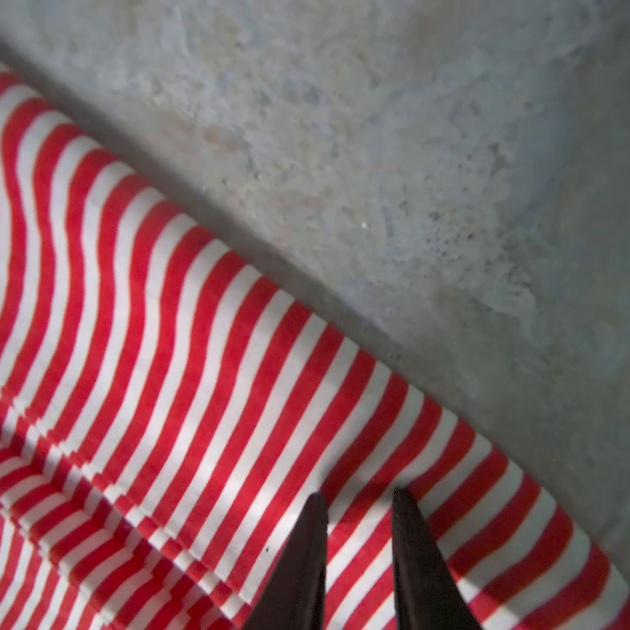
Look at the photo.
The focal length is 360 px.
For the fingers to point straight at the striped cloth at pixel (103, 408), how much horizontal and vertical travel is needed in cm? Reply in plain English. Move 7.1 cm to the left and 1.8 cm up to align with the striped cloth.
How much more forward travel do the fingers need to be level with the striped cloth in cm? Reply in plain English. Approx. 1.8 cm.
